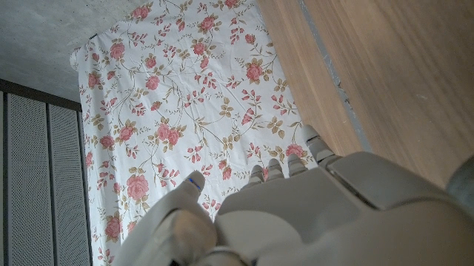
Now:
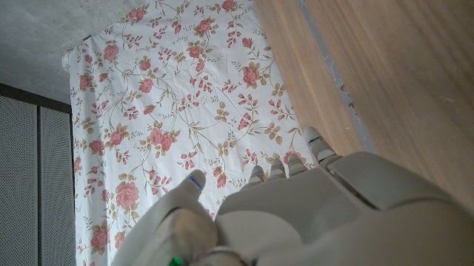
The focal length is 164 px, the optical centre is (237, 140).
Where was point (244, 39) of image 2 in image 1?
[246, 35]
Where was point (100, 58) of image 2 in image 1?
[107, 56]
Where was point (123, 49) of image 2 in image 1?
[129, 47]
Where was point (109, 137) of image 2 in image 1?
[119, 133]
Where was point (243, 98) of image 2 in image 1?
[246, 94]
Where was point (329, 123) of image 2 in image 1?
[328, 117]
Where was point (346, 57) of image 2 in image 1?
[342, 57]
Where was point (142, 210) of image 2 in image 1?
[152, 201]
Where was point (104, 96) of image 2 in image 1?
[112, 93]
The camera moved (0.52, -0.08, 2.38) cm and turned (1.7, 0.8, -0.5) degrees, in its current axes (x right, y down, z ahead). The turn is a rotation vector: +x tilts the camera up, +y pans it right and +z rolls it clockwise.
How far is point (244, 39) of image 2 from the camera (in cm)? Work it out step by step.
Match in image 1: (246, 35)
Lens distortion: small, but non-square pixels can throw off triangulation
Depth by eye ≈ 55.8 cm
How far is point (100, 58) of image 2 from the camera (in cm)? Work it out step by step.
Match in image 1: (107, 56)
Lens distortion: small, but non-square pixels can throw off triangulation
Depth by eye ≈ 72.5 cm
